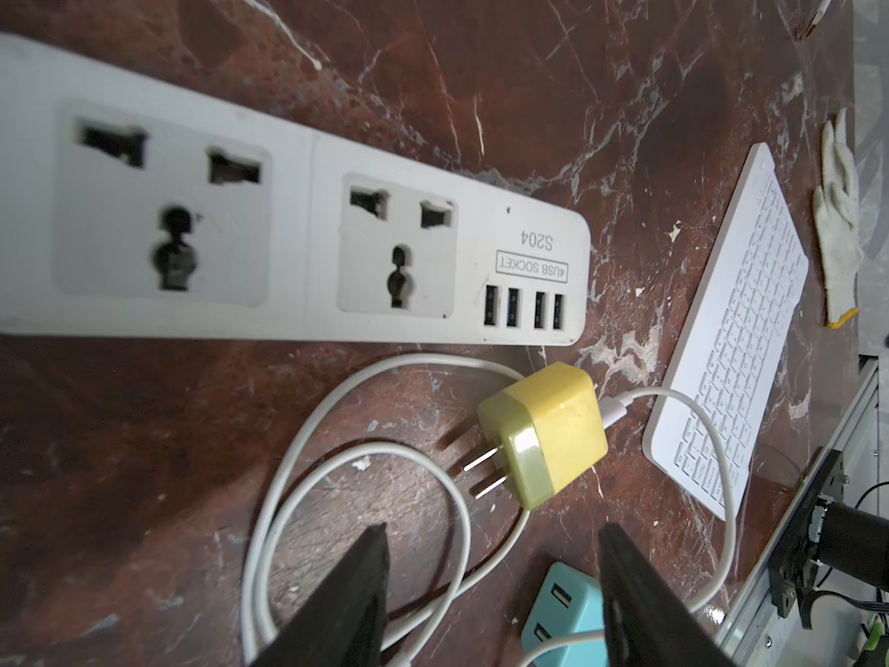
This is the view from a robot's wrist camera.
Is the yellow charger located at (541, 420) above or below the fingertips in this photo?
above
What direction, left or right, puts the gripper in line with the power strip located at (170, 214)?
left
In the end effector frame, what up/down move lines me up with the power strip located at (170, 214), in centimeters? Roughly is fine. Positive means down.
-7
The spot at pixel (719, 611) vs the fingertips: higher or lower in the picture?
lower
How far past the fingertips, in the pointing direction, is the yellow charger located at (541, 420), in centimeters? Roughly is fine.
5
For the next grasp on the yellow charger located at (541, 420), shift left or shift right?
right
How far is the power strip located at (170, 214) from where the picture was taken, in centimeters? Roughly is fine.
8
